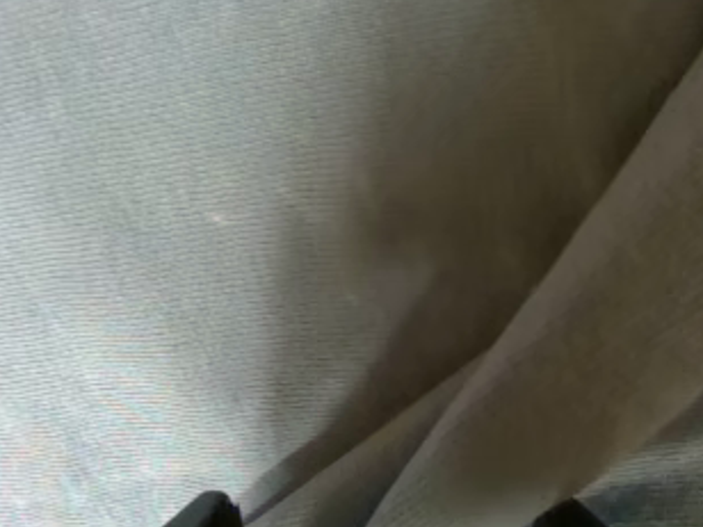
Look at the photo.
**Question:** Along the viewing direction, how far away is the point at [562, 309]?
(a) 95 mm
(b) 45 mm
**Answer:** a

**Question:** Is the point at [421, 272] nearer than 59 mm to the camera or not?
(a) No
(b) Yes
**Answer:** a

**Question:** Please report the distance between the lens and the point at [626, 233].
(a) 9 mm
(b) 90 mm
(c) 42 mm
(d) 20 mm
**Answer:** b

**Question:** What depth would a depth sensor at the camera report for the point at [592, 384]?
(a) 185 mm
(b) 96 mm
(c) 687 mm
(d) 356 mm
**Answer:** b

